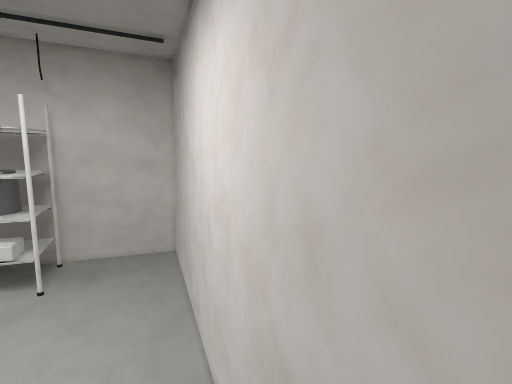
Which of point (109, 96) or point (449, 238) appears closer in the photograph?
point (449, 238)

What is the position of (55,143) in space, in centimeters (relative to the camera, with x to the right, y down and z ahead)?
(-291.7, -70.6, 404.7)

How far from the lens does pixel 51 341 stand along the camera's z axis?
2.625m

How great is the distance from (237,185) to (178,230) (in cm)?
322.3

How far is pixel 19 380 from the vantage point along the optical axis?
2.191 m

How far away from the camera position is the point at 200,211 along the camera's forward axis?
2.578m

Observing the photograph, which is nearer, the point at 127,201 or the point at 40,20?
the point at 40,20

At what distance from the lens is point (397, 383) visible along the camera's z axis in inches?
22.20

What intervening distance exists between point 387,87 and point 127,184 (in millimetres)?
4570

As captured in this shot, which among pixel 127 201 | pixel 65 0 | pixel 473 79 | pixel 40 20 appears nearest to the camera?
pixel 473 79

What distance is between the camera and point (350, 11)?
2.161ft

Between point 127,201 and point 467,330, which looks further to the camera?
point 127,201

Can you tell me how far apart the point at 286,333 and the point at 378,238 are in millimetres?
611

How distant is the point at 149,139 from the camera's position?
4499 millimetres

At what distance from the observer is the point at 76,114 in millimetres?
4082

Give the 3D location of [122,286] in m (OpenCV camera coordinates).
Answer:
(-1.758, 1.245, 3.663)

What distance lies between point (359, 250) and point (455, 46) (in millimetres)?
432

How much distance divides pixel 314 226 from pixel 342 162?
0.222m

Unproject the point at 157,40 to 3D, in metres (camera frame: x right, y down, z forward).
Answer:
(-1.239, -1.905, 3.497)

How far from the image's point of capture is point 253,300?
4.370ft

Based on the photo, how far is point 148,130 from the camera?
4472 millimetres

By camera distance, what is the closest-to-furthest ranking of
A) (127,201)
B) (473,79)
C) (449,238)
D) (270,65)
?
(473,79) < (449,238) < (270,65) < (127,201)

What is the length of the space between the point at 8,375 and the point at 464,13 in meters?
3.412
